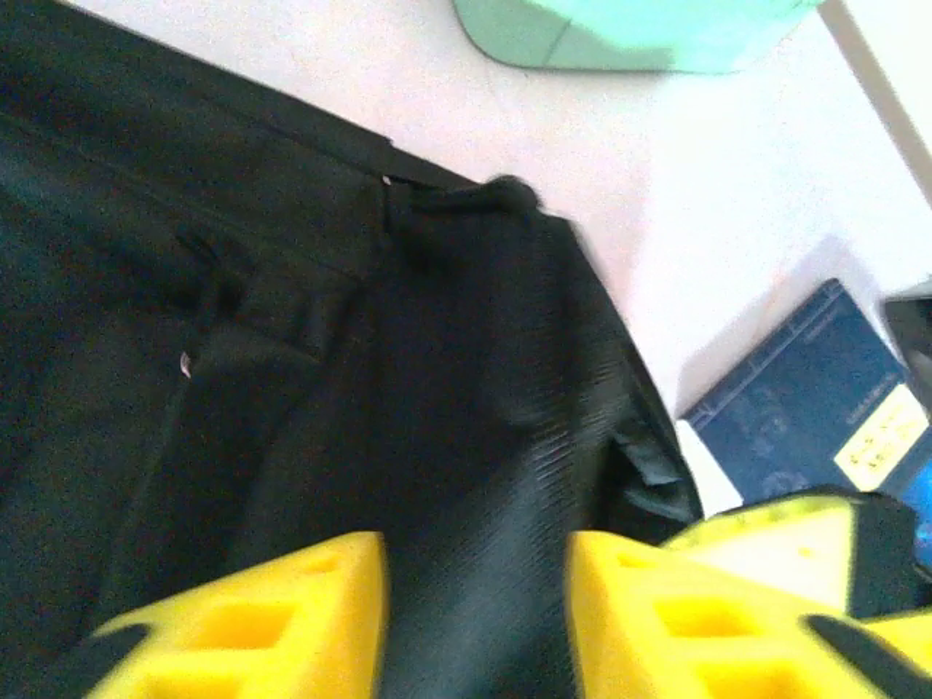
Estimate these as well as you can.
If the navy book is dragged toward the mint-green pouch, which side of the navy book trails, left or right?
right
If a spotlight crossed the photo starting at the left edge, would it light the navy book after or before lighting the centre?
after
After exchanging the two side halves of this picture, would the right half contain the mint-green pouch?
no
